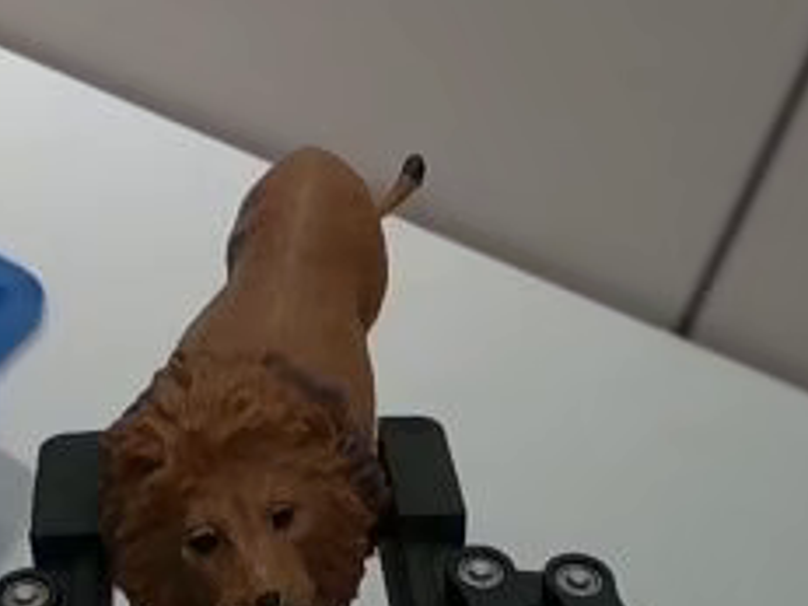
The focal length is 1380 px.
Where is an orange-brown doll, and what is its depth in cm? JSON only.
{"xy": [246, 492], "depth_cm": 15.2}
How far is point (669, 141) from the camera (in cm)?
49.6
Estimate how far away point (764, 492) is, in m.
0.450
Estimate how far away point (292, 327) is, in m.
0.165
